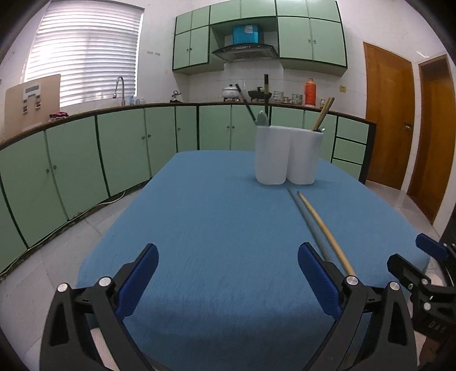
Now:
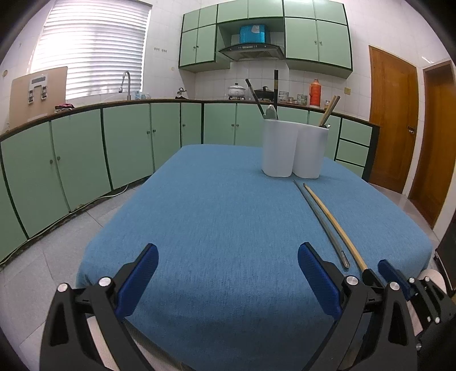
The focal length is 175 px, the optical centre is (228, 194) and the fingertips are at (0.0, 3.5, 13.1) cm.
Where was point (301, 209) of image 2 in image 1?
[294, 220]
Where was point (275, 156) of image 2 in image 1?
[268, 163]
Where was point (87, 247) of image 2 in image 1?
[86, 255]
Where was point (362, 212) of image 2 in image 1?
[357, 220]
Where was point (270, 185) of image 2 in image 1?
[264, 194]
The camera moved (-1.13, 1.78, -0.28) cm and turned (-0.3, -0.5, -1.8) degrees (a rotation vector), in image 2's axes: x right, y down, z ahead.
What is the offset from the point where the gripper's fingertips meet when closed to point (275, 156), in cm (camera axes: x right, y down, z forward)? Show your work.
Same point in image 1: (268, 163)
Lens distortion: small
With the camera's turn undone = (268, 163) rotated by (0.3, 0.5, 1.8) degrees = (271, 163)
Disparity in y = 163 - 156 = 7 px, too small to triangulate
Estimated depth ≈ 35.2 cm
Right of the camera ≈ 9.9 cm
Down from the camera ≈ -8.1 cm
From the fingertips = (right, down, depth) - fingertips = (9.9, -8.1, 35.2) - (0.0, 3.5, 13.1) = (9.9, -11.6, 22.1) cm
If I closed now, would that point be between the fingertips? no
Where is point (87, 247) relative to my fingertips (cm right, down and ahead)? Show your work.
Same point in image 1: (86, 255)
Lens distortion: too large to triangulate
Estimated depth ≈ 15.2 cm
Right of the camera ≈ -16.9 cm
Down from the camera ≈ 6.3 cm
From the fingertips = (right, down, depth) - fingertips = (-16.9, 6.3, 15.2) - (0.0, 3.5, 13.1) = (-16.9, 2.8, 2.1) cm
If I closed now, would that point be between the fingertips? no
